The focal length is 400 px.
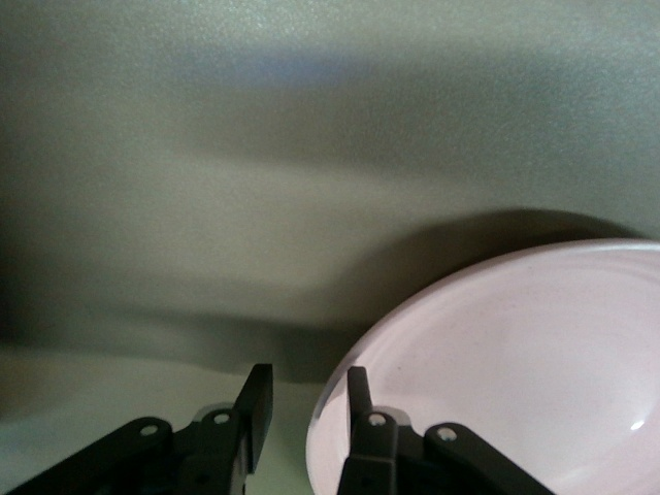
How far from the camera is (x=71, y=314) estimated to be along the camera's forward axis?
16.3cm

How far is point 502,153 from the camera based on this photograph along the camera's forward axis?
130 mm

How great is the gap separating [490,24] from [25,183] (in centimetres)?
16.0

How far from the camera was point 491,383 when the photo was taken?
0.164 meters

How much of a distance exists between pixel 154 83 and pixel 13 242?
85mm

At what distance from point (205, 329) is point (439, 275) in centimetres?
9.7

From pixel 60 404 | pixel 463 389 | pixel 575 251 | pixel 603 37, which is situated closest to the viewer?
pixel 603 37

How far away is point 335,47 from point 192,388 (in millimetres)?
152

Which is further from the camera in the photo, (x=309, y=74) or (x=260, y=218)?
(x=260, y=218)

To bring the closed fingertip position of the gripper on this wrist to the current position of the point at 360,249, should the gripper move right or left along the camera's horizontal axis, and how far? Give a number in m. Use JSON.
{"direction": "right", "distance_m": 0.020}

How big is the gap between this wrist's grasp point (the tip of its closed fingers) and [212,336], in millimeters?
48

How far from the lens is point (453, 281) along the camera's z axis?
0.144 m

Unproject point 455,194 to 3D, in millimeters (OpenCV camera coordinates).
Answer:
(42, -20, 136)

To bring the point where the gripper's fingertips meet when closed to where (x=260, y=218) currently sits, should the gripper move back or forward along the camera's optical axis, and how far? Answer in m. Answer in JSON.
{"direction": "back", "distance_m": 0.022}

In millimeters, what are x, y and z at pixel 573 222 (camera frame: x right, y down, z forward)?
(85, -11, 141)

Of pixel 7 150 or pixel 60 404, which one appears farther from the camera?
pixel 60 404

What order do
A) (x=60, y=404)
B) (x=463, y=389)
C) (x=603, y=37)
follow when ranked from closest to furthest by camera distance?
(x=603, y=37) → (x=463, y=389) → (x=60, y=404)

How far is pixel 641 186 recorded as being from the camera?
0.437 ft

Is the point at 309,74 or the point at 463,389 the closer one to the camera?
the point at 309,74

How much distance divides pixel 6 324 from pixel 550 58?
0.225 meters

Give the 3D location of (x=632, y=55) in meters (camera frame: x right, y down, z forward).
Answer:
(0.087, -0.057, 0.116)

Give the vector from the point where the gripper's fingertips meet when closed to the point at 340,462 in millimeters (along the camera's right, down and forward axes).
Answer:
(14, 33, 16)

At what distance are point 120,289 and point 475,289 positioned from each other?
0.136m

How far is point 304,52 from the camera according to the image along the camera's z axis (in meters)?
0.118

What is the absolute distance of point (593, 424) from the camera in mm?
171

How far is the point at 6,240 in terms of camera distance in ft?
0.488

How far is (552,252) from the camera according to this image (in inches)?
5.29
